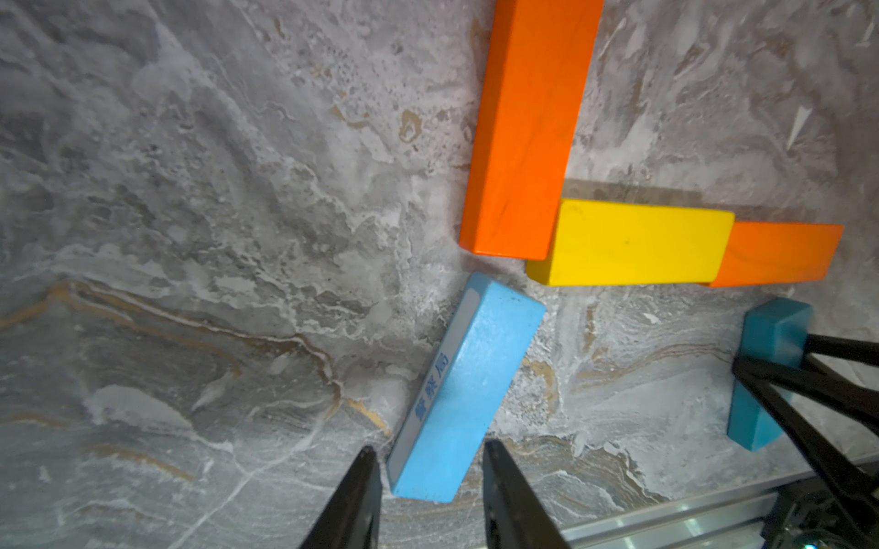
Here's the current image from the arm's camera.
Gripper-to-orange body block seen at (545, 33) alignment offset, please. Answer in cm.

right 3.2, up 10.8

Move the end effector until it points at the yellow body block seen at (615, 244) — how far in each direction, sideways and vertical (cm)?

right 6.9, up 4.7

How far do I need to slide sideways to line up with the light blue leg block seen at (496, 321) (cm)?

right 2.3

how far from the teal leg block seen at (776, 323) are the gripper tips right now
Answer in cm.

20.0

